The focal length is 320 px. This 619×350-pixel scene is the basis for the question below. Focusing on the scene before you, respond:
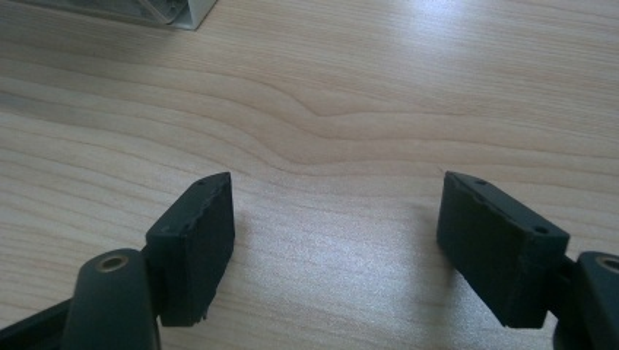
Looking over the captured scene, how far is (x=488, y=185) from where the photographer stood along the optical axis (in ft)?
0.264

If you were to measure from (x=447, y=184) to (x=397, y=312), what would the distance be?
4.3cm

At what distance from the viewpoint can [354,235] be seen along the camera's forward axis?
10.9cm

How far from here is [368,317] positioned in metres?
0.097

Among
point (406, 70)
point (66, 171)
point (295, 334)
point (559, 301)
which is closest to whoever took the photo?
point (559, 301)

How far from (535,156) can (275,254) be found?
10.7cm

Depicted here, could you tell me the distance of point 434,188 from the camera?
11.7cm

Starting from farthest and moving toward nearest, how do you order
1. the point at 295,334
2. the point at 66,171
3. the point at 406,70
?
1. the point at 406,70
2. the point at 66,171
3. the point at 295,334

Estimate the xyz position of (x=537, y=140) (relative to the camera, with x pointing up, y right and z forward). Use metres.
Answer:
(0.014, 0.092, 0.127)

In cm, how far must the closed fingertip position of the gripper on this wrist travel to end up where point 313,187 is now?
0.9

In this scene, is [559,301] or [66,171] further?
[66,171]

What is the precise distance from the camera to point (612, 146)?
12.5 cm

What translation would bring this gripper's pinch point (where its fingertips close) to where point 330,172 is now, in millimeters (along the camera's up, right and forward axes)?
(7, -1, 8)

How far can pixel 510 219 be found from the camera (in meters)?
0.065

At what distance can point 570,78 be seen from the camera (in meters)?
0.143

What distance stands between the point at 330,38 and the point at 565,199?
0.394 ft

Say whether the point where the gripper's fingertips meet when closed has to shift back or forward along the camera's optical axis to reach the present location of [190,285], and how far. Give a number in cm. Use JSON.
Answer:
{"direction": "back", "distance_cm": 4.8}

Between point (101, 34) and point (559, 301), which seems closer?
point (559, 301)

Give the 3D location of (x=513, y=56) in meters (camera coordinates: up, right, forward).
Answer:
(0.056, 0.097, 0.150)

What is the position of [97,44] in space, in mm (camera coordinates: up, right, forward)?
(65, -106, 157)

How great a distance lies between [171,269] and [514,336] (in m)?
0.094

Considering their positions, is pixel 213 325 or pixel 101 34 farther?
pixel 101 34

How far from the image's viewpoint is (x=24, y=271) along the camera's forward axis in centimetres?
10.3

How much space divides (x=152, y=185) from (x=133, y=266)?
0.213 ft

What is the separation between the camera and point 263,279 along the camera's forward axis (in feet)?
0.336

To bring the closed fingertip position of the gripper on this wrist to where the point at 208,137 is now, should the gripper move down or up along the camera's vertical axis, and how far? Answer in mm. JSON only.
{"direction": "up", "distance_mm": 22}
